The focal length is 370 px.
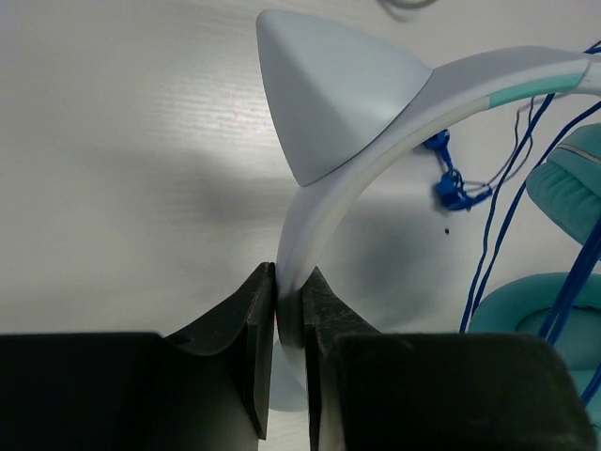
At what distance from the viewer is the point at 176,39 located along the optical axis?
0.589 feet

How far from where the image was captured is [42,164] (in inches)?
6.37

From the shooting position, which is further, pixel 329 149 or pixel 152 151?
pixel 152 151

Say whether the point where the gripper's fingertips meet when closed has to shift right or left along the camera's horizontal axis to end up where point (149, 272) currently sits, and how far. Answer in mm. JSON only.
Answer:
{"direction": "left", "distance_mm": 70}

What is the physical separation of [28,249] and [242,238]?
97 mm

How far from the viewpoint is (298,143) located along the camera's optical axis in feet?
0.35

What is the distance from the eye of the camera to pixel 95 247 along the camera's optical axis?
172 mm

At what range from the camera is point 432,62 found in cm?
24.0

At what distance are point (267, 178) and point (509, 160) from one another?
0.620 feet

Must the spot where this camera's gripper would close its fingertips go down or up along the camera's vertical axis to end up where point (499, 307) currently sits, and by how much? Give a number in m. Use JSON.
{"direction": "down", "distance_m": 0.022}

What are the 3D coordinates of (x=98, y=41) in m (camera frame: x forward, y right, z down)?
(0.167, -0.094, -0.087)

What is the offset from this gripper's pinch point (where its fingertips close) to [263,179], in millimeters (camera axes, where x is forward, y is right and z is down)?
(51, -16, -44)

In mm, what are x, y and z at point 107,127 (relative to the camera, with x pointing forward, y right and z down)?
(171, -92, -48)

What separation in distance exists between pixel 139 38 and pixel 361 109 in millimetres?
138

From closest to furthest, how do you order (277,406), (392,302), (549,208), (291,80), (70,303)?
(291,80)
(549,208)
(70,303)
(277,406)
(392,302)

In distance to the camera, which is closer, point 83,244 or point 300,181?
point 300,181

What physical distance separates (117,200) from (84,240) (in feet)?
0.08

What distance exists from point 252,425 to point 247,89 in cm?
16.4

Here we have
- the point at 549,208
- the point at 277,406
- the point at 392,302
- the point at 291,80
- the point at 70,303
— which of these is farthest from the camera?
the point at 392,302

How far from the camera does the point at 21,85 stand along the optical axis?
157mm

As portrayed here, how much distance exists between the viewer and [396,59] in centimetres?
9.6

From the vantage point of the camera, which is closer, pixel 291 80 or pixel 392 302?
pixel 291 80

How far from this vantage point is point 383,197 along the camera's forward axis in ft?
0.76

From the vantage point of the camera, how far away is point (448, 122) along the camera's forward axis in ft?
0.30

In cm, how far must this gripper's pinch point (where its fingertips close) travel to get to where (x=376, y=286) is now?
10.0

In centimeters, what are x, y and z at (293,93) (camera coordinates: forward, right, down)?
(9.8, -0.3, -3.7)
